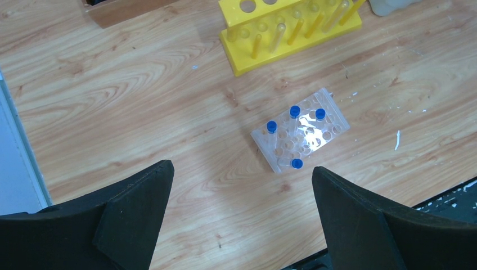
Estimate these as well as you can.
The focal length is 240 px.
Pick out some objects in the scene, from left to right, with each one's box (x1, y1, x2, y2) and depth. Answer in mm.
light blue board: [0, 71, 52, 215]; 368 mm
yellow test tube rack: [219, 0, 365, 76]; 397 mm
yellow peg: [227, 29, 237, 42]; 371 mm
yellow peg: [251, 34, 262, 59]; 327 mm
translucent plastic container: [251, 88, 350, 174]; 375 mm
clear test tube: [267, 120, 277, 151]; 317 mm
yellow peg: [270, 23, 286, 53]; 322 mm
clear test tube: [278, 158, 303, 169]; 317 mm
clear test tube: [289, 105, 300, 137]; 320 mm
yellow peg: [305, 12, 325, 38]; 347 mm
clear test tube: [310, 108, 326, 129]; 327 mm

